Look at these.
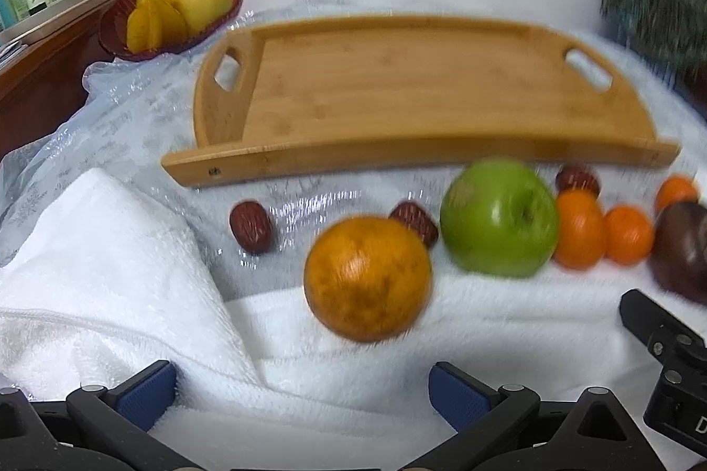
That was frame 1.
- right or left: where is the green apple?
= right
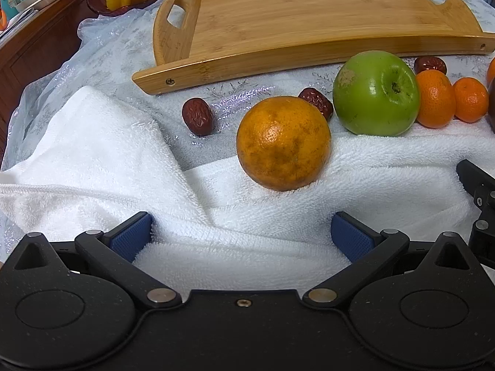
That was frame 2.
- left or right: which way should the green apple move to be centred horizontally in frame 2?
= left
